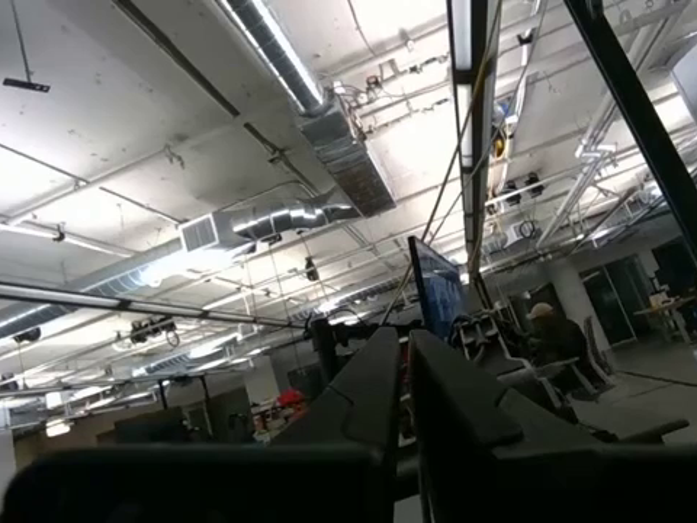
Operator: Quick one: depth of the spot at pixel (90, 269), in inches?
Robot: About 157.0 inches.
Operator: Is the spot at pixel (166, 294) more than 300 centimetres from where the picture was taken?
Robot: Yes.
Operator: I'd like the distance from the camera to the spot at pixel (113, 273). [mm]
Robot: About 3718 millimetres.
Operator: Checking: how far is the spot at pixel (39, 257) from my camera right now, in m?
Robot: About 3.609 metres.
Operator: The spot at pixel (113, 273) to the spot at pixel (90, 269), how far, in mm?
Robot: About 424 millimetres.
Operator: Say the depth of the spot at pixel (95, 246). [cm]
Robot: About 366.7 centimetres.
